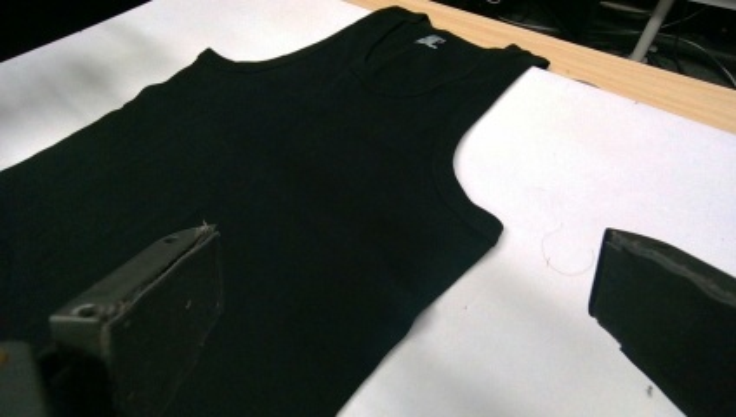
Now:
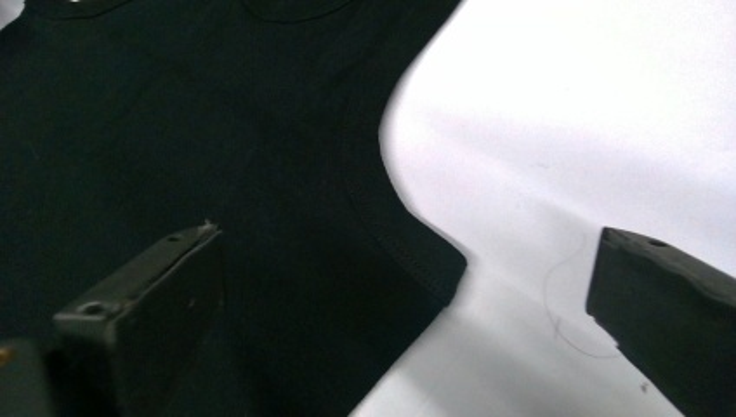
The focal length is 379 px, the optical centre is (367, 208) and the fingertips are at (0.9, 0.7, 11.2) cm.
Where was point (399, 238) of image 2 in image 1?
[467, 213]
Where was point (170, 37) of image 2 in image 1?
[311, 92]
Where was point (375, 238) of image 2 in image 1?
[454, 212]
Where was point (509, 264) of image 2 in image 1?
[522, 232]
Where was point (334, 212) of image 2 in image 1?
[429, 198]
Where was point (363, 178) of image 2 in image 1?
[446, 183]
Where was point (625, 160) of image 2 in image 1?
[586, 190]
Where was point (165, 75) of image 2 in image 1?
[311, 114]
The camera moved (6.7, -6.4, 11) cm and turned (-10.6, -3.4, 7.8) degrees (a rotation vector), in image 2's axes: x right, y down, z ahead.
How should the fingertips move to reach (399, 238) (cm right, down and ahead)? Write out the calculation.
In image 1: (467, 213)
Lens distortion: small
Without the rotation = (467, 213) rotated by (10.6, 3.4, -7.8) degrees = (488, 126)
Disparity in y = 126 - 238 = -112 px
Pixels from centre = 126 - 208 = -82 px
Depth = (focal length · move down - pixels from centre · move ahead) / disparity = (379 · (-6.4) - (-82) · 11) / (-112) = (-2425.6 - (-902)) / (-112) = -1523.6 / (-112) = 13.6 cm
Right of the camera = (x - centre x) · depth / focal length = (399 - 367) · 13.6 / 379 = 1.1 cm
Down from the camera = (y - centre y) · depth / focal length = (238 - 208) · 13.6 / 379 = 1.1 cm
From the fingertips = (right, down, depth) - fingertips = (1.1, 1.1, 13.6) - (0.9, 0.7, 11.2) = (0.2, 0.4, 2.4) cm
Between the fingers? no
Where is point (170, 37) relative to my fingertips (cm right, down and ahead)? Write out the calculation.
In image 1: (311, 92)
Lens distortion: small
Without the rotation = (311, 92) rotated by (10.6, 3.4, -7.8) degrees = (309, 19)
Disparity in x = 309 - 170 = 139 px
Pixels from centre = 309 - 367 = -58 px
Depth = (focal length · move right - pixels from centre · move ahead) / disparity = (379 · 6.7 - (-58) · 11) / 139 = (2539.3 - (-638)) / 139 = 3177.3 / 139 = 22.9 cm
Right of the camera = (x - centre x) · depth / focal length = (170 - 367) · 22.9 / 379 = -11.9 cm
Down from the camera = (y - centre y) · depth / focal length = (37 - 208) · 22.9 / 379 = -10.3 cm
From the fingertips = (right, down, depth) - fingertips = (-11.9, -10.3, 22.9) - (0.9, 0.7, 11.2) = (-12.8, -11.0, 11.7) cm
Between the fingers? no
